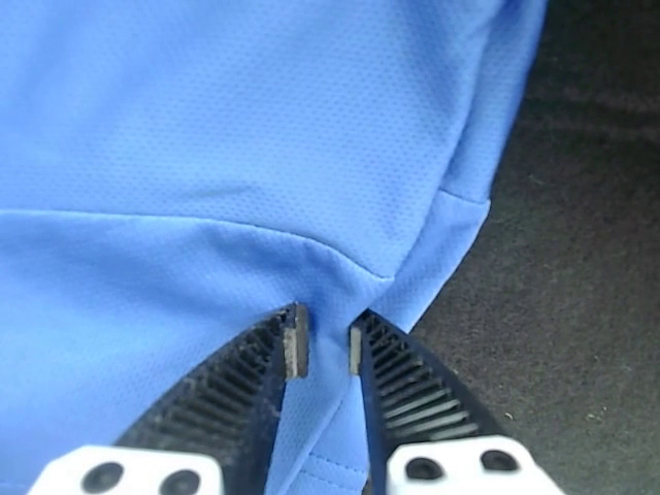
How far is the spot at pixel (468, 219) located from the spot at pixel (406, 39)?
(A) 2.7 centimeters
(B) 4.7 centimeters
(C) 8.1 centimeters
B
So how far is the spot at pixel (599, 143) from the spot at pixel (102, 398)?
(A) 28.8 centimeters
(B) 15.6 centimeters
B
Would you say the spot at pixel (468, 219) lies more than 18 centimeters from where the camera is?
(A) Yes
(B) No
B
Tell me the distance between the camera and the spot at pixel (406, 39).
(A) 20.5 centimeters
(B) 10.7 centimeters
B
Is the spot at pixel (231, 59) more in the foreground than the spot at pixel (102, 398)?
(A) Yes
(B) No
A
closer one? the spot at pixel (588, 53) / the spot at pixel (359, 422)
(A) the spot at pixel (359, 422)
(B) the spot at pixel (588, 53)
B
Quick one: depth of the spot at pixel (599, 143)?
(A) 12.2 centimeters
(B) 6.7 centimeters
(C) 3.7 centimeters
A
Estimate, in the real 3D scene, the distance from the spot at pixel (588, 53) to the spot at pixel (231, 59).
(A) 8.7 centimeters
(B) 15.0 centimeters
A
